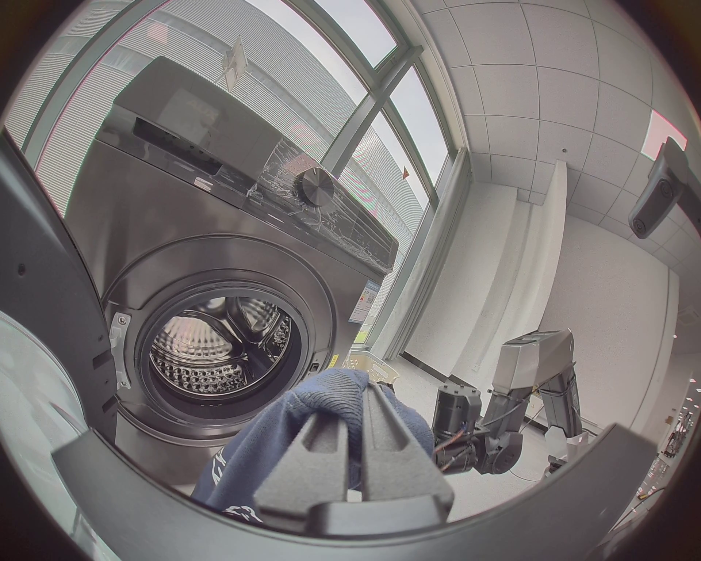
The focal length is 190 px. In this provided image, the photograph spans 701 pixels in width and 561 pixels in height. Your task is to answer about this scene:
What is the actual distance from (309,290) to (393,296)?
6.200ft

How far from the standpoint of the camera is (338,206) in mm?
313

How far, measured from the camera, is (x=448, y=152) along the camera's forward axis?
2.022 meters

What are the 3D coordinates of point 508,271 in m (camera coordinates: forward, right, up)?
(2.037, 2.074, 0.112)

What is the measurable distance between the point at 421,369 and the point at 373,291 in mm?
2248

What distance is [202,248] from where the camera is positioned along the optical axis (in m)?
0.201

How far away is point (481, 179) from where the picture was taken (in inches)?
87.86

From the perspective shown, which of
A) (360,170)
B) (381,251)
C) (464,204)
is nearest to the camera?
(381,251)

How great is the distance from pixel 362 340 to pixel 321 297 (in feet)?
6.399

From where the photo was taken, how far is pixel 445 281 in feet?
7.755

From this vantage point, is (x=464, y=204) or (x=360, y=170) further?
(x=464, y=204)

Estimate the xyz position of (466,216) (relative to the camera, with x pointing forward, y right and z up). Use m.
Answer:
(2.364, 1.647, 0.903)

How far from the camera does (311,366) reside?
1.374 ft

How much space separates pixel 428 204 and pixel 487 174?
1140 mm

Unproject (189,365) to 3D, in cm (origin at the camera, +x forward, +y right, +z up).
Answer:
(43.1, -48.5, -25.8)

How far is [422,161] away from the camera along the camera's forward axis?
1.611m

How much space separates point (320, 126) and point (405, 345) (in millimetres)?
2466

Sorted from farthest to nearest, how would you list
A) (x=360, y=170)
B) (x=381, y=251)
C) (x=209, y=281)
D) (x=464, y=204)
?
(x=464, y=204), (x=360, y=170), (x=381, y=251), (x=209, y=281)

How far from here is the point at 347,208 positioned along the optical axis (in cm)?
32.9

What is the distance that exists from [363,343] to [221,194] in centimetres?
222.9

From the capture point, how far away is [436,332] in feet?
7.459

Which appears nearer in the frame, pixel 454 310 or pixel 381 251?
pixel 381 251

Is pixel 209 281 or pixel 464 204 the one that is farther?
pixel 464 204
